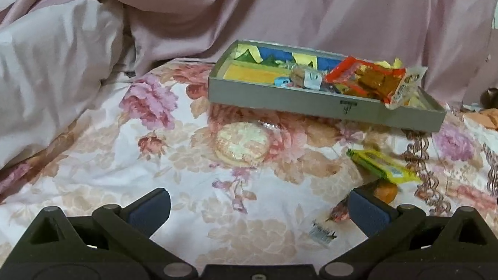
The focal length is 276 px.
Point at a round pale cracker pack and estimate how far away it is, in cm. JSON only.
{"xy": [243, 144], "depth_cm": 35.8}
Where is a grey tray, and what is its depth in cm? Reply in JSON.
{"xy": [323, 108], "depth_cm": 34.9}
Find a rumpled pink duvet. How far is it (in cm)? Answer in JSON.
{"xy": [28, 77], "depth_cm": 24.3}
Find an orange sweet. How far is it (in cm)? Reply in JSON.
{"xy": [385, 190], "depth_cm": 30.1}
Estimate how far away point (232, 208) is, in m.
0.284
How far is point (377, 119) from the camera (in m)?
0.350
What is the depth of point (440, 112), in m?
0.340
